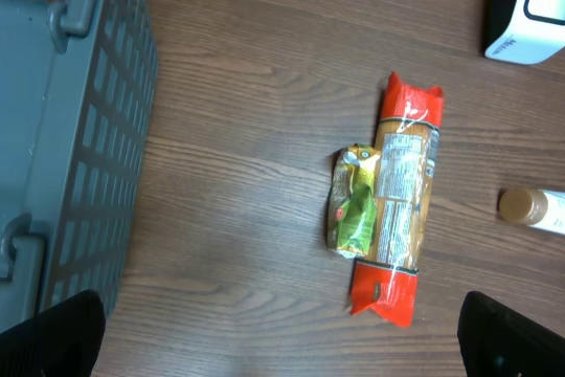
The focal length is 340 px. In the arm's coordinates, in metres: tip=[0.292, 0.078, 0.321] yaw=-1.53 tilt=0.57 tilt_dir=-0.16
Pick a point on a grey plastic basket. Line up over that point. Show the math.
Grey plastic basket: at (8, 156)
Going straight down, the gripper lands at: (242, 243)
Error right in the picture ≈ -0.277 m
Error up in the picture ≈ 0.100 m
Picture right, in the arm's axes = (cos(yaw), sin(yaw)) = (cos(-1.53), sin(-1.53)) = (0.041, -0.999)
Picture up, in the arm's axes = (-sin(yaw), cos(yaw)) = (0.999, 0.041)
Move = error right * picture right + error up * picture up = -0.277 * (0.041, -0.999) + 0.100 * (0.999, 0.041) = (0.089, 0.281) m
New position = tip + move = (0.292, 0.078) + (0.089, 0.281) = (0.381, 0.359) m
Distance to move = sqrt(0.089^2 + 0.281^2) = 0.295 m
Lined up before moving (within 0.02 m)? 0.295 >= 0.02, so no
